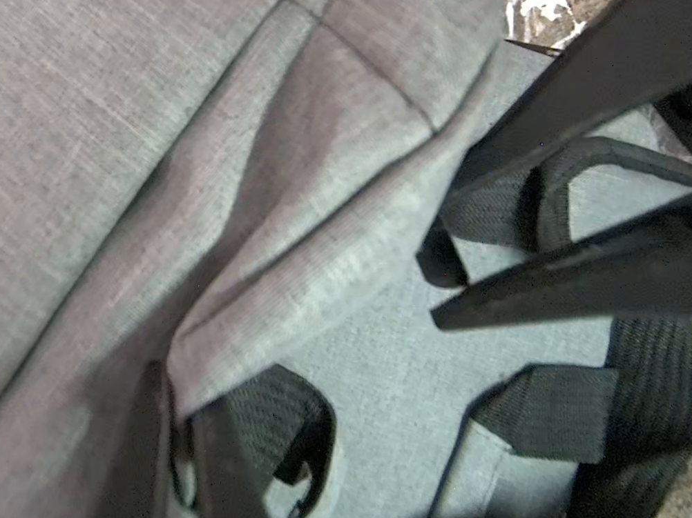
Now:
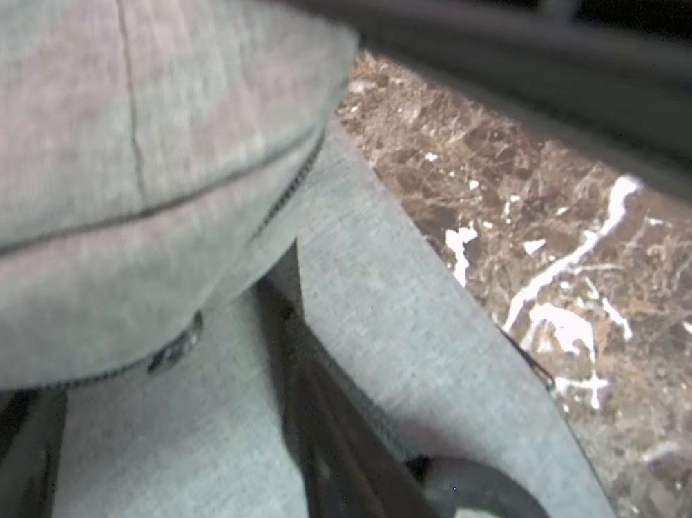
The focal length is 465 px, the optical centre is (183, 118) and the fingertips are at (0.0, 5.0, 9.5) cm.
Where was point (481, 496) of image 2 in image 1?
[600, 156]
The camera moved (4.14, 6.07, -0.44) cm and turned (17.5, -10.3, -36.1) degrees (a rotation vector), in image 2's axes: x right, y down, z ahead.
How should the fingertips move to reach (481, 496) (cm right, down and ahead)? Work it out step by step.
Same point in image 1: (600, 156)
Lens distortion: small, but non-square pixels can throw off triangulation
Estimated depth ≈ 13.4 cm
Right of the camera ≈ 8.7 cm
Down from the camera ≈ 10.3 cm
Offset = (right, down, depth) - fingertips = (8.7, 10.3, 13.4) - (0.0, 5.0, 9.5) = (8.7, 5.3, 3.9) cm
Between the fingers? no
